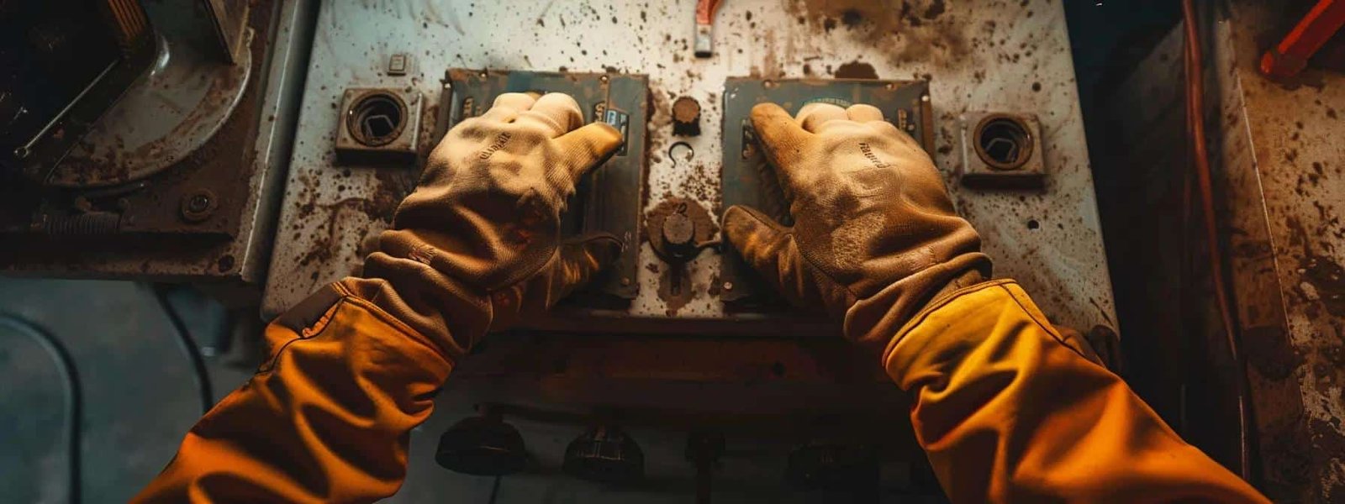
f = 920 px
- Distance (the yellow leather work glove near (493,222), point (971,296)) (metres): 0.357
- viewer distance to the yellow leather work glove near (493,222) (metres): 0.703
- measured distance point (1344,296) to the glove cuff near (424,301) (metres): 0.790
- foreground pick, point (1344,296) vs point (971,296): point (971,296)
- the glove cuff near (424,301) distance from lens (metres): 0.673
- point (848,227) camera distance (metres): 0.704
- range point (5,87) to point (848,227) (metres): 0.763
